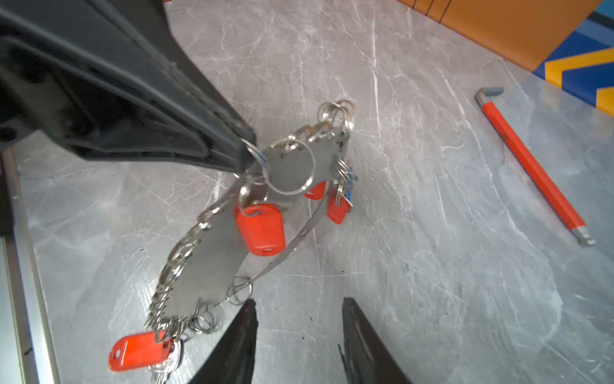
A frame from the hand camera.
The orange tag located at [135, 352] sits 17 centimeters from the camera.
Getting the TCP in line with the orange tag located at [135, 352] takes 13 centimeters to the left and 10 centimeters down.
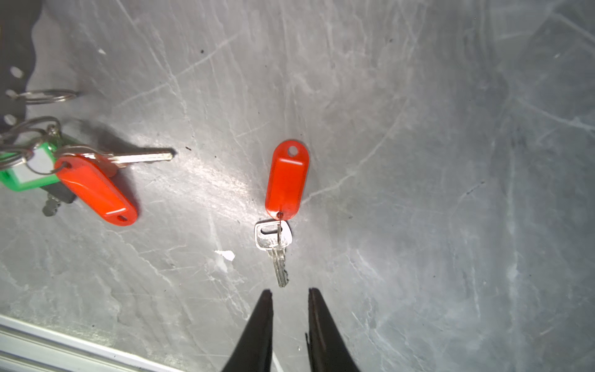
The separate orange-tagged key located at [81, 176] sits 11 centimeters from the camera.
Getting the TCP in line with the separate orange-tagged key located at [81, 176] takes 11 centimeters to the left and 4 centimeters up.
